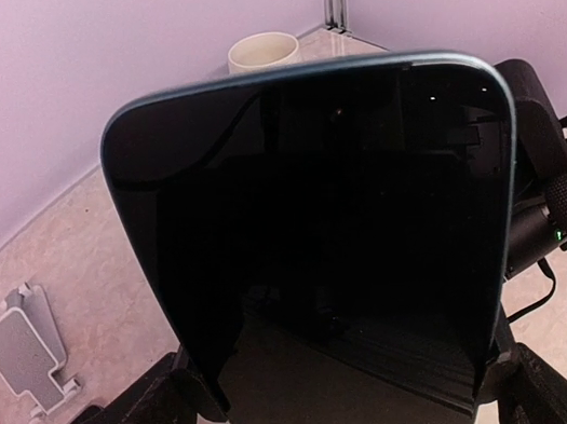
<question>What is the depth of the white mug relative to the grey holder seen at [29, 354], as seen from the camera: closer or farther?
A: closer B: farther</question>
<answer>B</answer>
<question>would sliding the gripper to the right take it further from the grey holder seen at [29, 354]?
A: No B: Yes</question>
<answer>B</answer>
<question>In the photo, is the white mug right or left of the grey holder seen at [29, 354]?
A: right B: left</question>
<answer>A</answer>
